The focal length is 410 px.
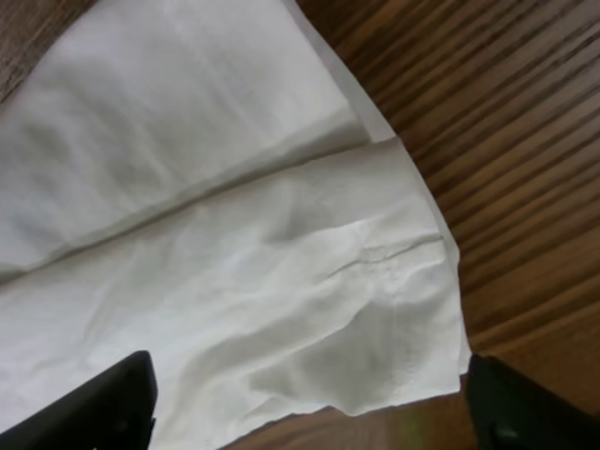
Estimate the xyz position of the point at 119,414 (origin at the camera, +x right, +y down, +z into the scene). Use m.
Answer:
(-0.034, 0.036, 0.079)

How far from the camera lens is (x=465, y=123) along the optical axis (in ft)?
0.406

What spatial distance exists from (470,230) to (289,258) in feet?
0.219

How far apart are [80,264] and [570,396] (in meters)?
0.233

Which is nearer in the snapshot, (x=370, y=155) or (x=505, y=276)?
(x=370, y=155)

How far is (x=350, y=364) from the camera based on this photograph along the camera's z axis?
0.550 feet

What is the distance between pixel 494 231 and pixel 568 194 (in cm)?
2.7

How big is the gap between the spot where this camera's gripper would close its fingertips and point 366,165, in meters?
0.062

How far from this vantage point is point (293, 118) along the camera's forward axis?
12.0 centimetres

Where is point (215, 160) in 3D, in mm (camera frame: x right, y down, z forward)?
(-27, -20, 130)

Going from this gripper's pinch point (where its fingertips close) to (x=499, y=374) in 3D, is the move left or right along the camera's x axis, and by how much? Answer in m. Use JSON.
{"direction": "right", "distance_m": 0.036}

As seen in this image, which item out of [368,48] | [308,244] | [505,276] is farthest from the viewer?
[505,276]

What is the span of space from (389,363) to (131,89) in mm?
135

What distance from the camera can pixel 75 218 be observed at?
14.4 cm

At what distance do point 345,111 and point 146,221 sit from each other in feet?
0.256

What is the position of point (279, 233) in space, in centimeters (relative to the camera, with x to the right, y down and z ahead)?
(-0.7, 0.3, 13.5)

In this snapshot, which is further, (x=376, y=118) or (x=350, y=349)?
(x=350, y=349)

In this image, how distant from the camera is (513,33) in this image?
0.109m

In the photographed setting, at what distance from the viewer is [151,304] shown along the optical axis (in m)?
0.159

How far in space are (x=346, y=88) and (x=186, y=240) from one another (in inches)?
2.89

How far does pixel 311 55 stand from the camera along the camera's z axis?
0.367 ft

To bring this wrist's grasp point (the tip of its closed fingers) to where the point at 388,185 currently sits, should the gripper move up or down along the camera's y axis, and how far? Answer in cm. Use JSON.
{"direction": "up", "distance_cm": 4.7}

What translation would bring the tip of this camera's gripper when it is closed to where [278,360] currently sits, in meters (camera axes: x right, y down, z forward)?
(-0.014, 0.023, 0.077)

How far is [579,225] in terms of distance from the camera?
141mm

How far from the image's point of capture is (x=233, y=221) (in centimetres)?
13.6

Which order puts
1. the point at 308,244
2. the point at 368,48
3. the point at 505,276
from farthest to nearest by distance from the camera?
the point at 505,276
the point at 308,244
the point at 368,48

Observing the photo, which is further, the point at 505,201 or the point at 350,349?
the point at 350,349
